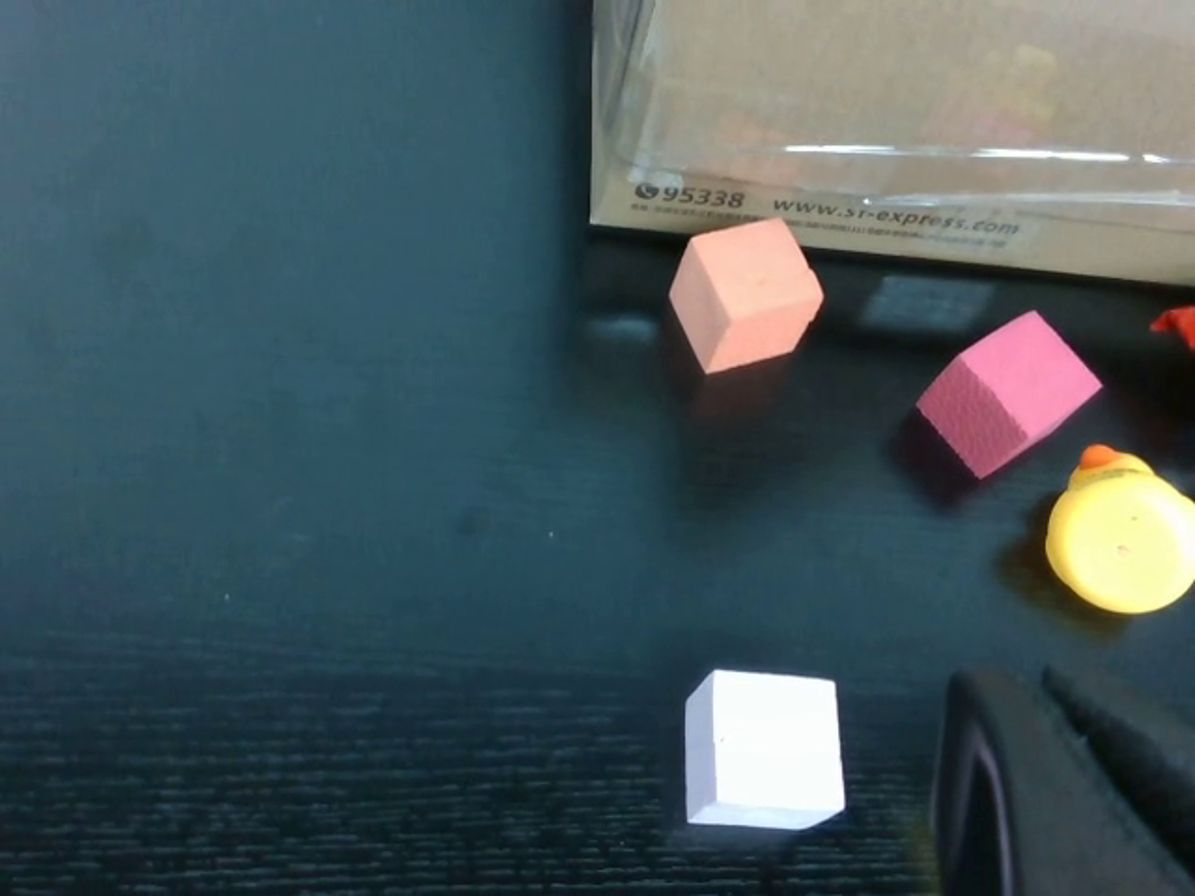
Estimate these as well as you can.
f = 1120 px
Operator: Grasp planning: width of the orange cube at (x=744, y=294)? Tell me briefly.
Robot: Probably around 2 inches.
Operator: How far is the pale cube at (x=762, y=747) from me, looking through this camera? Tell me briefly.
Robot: Around 12 inches.
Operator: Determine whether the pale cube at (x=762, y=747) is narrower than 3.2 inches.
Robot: yep
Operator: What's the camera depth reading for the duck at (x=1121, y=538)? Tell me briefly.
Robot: Around 14 inches.
